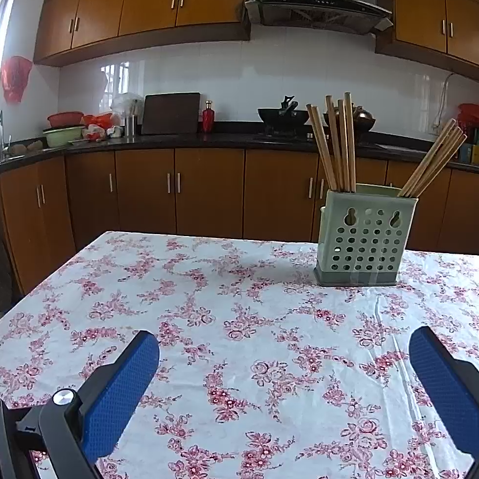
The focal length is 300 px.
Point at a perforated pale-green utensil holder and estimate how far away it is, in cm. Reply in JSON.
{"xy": [363, 234], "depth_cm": 40.2}
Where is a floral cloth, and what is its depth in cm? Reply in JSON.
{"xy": [284, 427], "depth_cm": 20.9}
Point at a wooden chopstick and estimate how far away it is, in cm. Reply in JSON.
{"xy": [314, 113], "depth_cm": 31.2}
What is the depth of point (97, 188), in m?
1.48
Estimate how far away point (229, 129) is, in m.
1.89
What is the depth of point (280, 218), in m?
1.58
